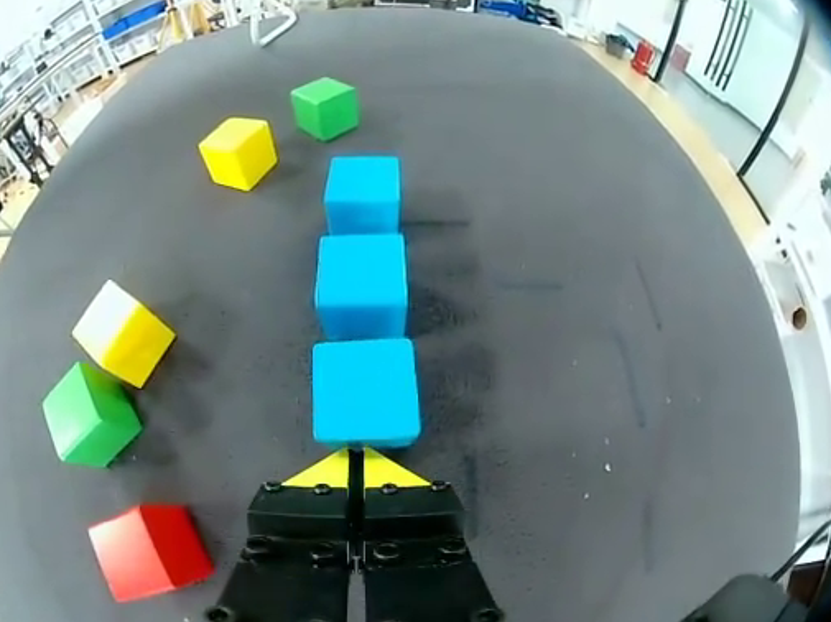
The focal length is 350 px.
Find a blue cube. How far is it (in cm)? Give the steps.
Position in the image: (364, 379)
Endpoints: (313, 393), (417, 393)
Size in the image = 417 − 313 = 104 px
Actual size ≈ 2.9 cm
Distance = focal length × actual size ÷ size in the image = 350 × 2.9 ÷ 104 = 9.8 cm
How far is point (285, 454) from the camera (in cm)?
11.7
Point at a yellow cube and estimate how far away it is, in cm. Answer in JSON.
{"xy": [122, 336], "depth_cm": 10.9}
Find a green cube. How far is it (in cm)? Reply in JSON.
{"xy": [323, 102], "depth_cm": 17.1}
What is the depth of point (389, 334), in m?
0.128
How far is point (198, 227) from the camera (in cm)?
16.7
